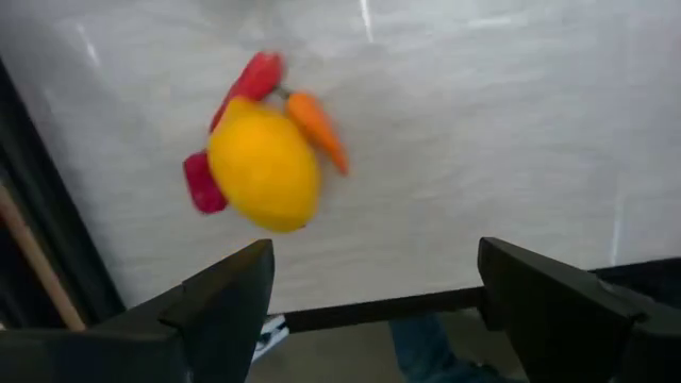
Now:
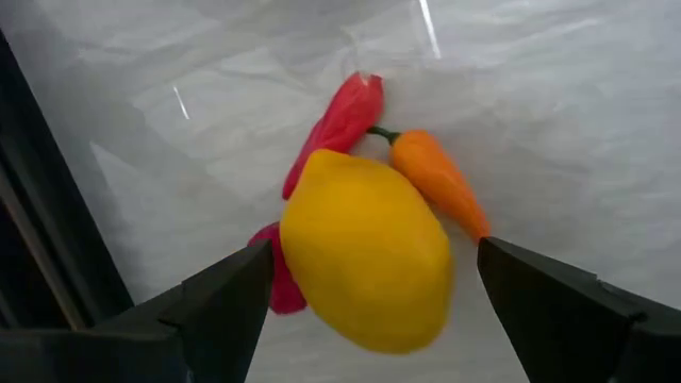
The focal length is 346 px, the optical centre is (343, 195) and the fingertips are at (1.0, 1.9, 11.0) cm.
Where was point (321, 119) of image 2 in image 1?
[238, 79]
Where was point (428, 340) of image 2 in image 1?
[303, 222]
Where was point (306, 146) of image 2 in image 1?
[227, 97]
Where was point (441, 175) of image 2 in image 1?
[317, 124]
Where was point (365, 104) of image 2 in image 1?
[269, 72]
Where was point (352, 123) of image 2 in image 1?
[259, 83]
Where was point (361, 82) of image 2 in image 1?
[266, 57]
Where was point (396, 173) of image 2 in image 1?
[288, 121]
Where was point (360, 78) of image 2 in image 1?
[266, 54]
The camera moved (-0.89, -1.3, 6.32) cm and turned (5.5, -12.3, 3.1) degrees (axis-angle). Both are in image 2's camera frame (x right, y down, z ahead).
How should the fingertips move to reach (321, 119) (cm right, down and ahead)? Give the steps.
Same point in image 1: (238, 79)
Lens distortion: small
Without the rotation = (238, 79) rotated by (-5.5, 12.3, -3.1) degrees = (312, 122)
Shift in x = 312 - 321 = -9 px, too small to triangulate
Depth: about 11.9 cm
Right of the camera = (x - centre x) * depth / focal length = (321 - 343) * 11.9 / 346 = -0.8 cm
Down from the camera = (y - centre y) * depth / focal length = (119 - 195) * 11.9 / 346 = -2.6 cm
Offset = (right, down, depth) - fingertips = (-0.8, -2.6, 11.9) - (1.0, 1.9, 11.0) = (-1.8, -4.5, 0.9) cm
If I closed now, would that point be between the fingertips? no
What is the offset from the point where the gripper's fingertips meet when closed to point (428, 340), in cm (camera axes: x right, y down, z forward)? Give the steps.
Same point in image 1: (303, 222)
Lens distortion: small
Without the rotation = (303, 222) rotated by (-5.5, 12.3, -3.1) degrees = (380, 256)
Shift in y = 256 - 340 = -84 px
Pixels from centre = 256 - 195 = 61 px
Depth = (focal length * move down - pixels from centre * move ahead) / shift = (346 * (-1.3) - 61 * 6.32) / (-84) = (-449.8 - 385.52) / (-84) = -835.32 / (-84) = 9.9 cm
Right of the camera = (x - centre x) * depth / focal length = (428 - 343) * 9.9 / 346 = 2.4 cm
Down from the camera = (y - centre y) * depth / focal length = (340 - 195) * 9.9 / 346 = 4.1 cm
Offset = (right, down, depth) - fingertips = (2.4, 4.1, 9.9) - (1.0, 1.9, 11.0) = (1.4, 2.2, -1.1) cm
If I closed now, would that point be between the fingertips? no
